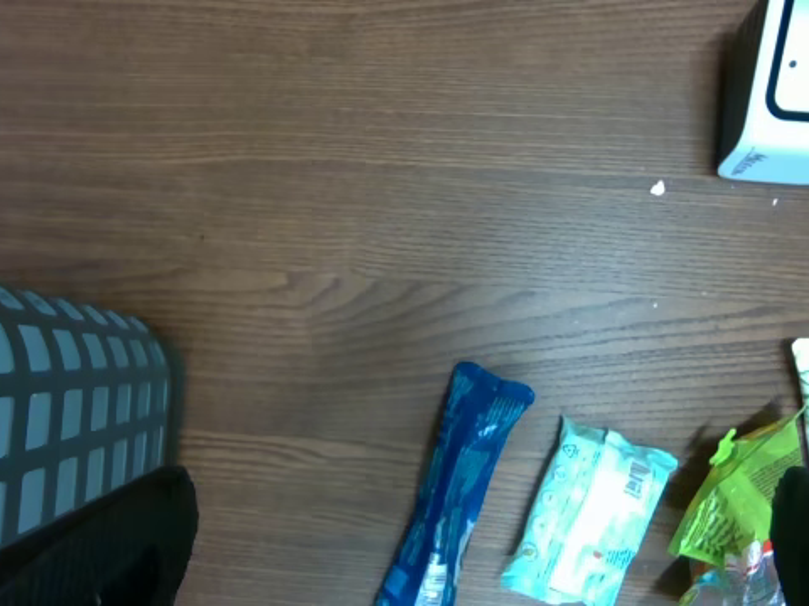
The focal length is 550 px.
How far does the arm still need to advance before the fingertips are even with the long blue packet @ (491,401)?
23.9 centimetres

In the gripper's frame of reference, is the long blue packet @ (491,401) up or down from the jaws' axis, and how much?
15.3 centimetres down

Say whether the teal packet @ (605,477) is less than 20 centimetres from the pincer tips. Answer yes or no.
No

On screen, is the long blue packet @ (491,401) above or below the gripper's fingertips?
Above

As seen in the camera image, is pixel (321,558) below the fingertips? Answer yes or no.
Yes

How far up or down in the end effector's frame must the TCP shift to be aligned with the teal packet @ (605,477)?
19.9 centimetres down

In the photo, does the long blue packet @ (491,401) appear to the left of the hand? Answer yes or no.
No

